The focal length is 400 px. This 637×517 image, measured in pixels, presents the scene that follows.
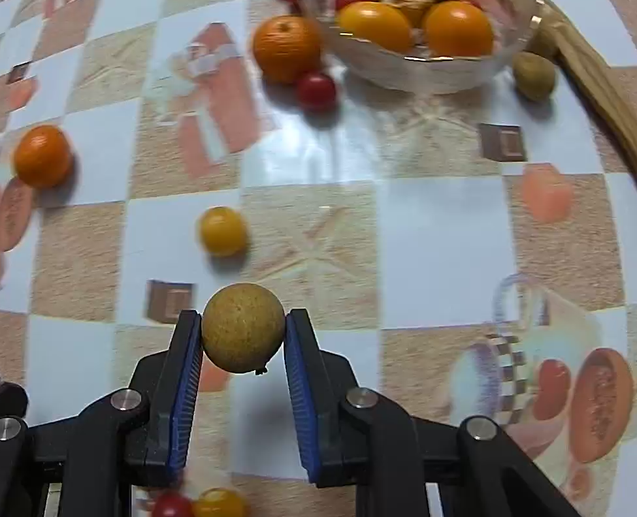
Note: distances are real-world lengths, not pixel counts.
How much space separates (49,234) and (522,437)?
268 mm

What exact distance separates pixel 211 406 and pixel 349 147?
0.441 ft

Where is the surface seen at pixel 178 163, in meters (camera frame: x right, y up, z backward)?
(-0.072, 0.049, -0.193)

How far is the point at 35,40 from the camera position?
240mm

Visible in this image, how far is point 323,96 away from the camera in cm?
17.8

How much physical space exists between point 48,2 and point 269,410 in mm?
385

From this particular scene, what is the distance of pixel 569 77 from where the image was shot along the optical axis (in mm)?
179

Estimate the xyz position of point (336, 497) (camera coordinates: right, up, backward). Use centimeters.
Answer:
(1.2, -10.3, -15.3)

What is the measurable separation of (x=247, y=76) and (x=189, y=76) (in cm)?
3.6

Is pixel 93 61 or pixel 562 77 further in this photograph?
pixel 93 61

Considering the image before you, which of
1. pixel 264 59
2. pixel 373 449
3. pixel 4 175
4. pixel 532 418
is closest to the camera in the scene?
pixel 373 449

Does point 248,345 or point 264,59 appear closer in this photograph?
point 248,345

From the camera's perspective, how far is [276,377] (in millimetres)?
167

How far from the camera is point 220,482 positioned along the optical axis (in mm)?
159

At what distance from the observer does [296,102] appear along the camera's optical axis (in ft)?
0.632

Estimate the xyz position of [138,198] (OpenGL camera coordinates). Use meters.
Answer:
(-0.093, 0.031, -0.193)

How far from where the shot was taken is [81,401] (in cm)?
17.3

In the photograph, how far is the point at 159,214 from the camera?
0.620ft

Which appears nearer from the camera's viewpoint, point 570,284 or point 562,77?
point 570,284

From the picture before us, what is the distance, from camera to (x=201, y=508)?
0.465 feet

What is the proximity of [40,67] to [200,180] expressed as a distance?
0.632 ft

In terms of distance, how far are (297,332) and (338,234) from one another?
7.6 centimetres

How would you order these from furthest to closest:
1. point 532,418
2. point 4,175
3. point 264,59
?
point 4,175, point 264,59, point 532,418
